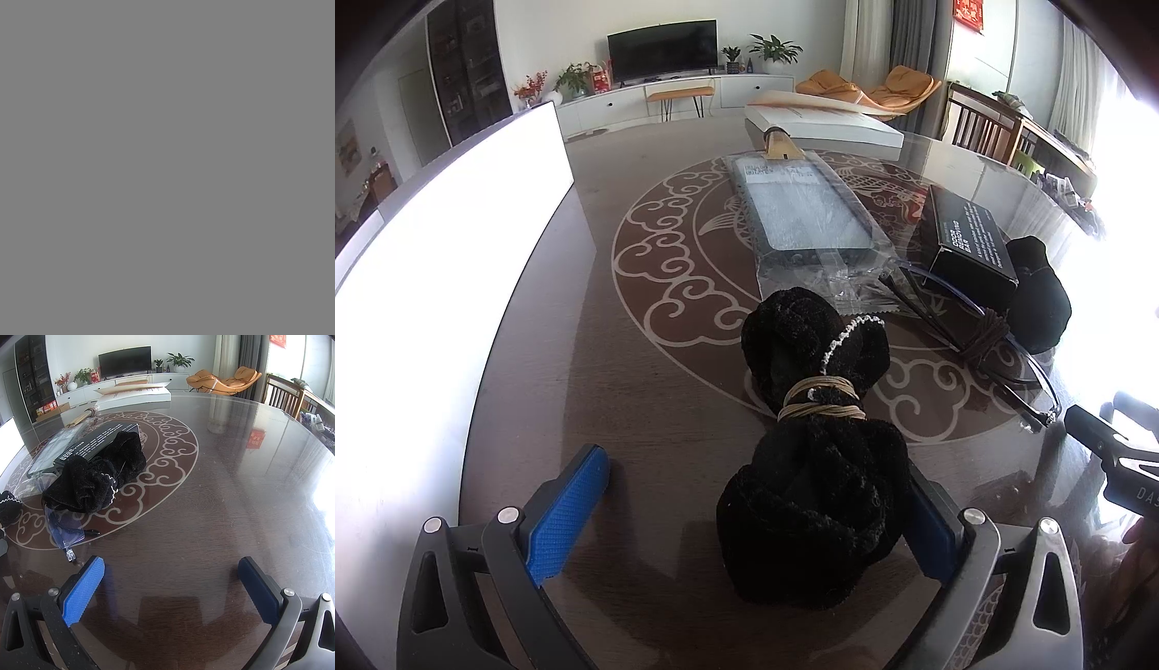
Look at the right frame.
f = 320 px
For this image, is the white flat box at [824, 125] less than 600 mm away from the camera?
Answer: Yes.
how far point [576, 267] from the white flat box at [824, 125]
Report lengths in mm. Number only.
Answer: 352
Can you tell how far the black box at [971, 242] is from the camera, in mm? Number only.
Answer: 146
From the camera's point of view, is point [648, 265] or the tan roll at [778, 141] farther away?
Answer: tan roll at [778, 141]
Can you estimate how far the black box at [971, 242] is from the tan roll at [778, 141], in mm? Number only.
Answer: 208
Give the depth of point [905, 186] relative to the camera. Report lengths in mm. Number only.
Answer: 259
